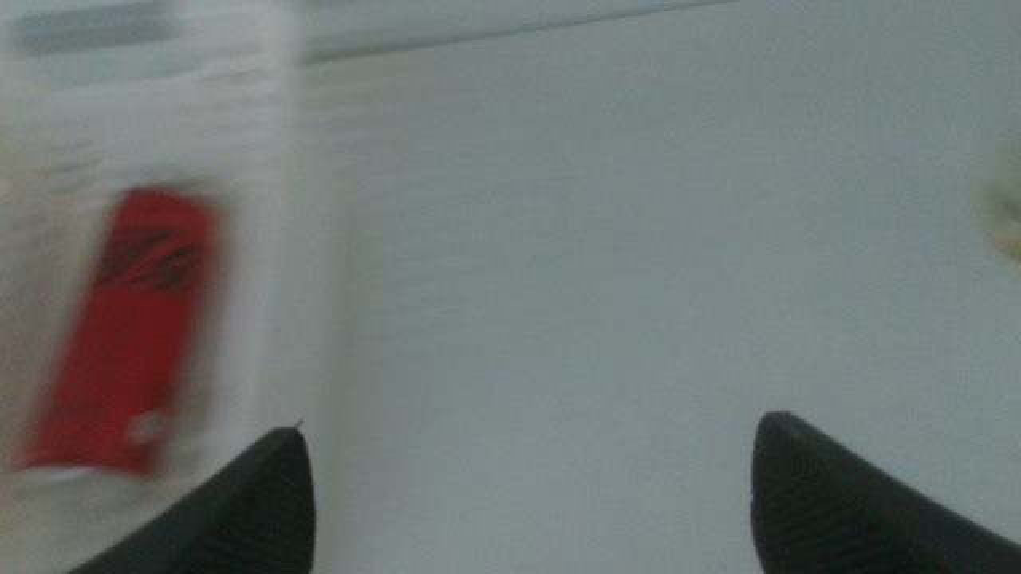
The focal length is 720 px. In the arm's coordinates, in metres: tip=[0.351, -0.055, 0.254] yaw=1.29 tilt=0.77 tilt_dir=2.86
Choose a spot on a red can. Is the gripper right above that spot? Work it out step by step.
Red can: pixel (133, 337)
Where the gripper would land: (531, 559)
Error right in the picture ≈ -0.188 m
Error up in the picture ≈ 0.104 m
Picture right, in the arm's axes = (cos(yaw), sin(yaw)) = (cos(1.29), sin(1.29)) = (0.277, 0.961)
Picture up, in the arm's axes = (-sin(yaw), cos(yaw)) = (-0.961, 0.277)
Move = error right × picture right + error up × picture up = -0.188 × (0.277, 0.961) + 0.104 × (-0.961, 0.277) = (-0.152, -0.152) m
New position = tip + move = (0.351, -0.055) + (-0.152, -0.152) = (0.199, -0.207) m
Distance to move = √((-0.152)² + (-0.152)²) = 0.215 m
Lined up (within 0.02 m)? 0.215 ≥ 0.02, so no
